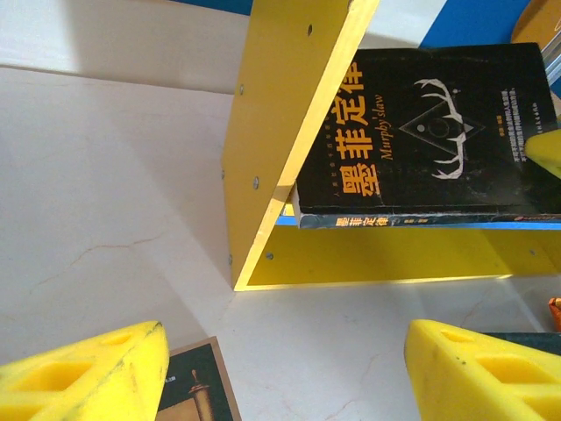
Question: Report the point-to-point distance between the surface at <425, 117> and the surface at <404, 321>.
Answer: About 25.0 cm.

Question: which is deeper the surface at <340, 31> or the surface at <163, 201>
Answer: The surface at <163, 201>.

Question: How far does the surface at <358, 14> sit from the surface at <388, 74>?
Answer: About 13.9 cm.

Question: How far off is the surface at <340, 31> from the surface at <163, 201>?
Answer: About 31.9 cm.

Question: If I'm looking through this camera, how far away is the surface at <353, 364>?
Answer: About 36.1 cm.

